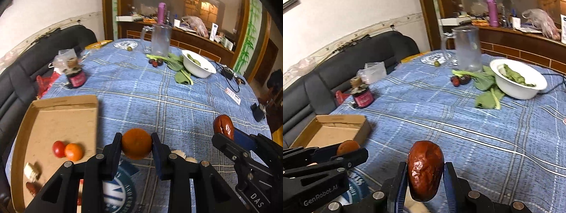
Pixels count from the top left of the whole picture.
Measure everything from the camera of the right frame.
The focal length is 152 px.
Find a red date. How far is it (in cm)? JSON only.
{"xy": [426, 170], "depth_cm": 10.3}
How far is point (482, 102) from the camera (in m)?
0.32
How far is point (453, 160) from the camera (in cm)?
23.2
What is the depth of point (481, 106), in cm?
28.8
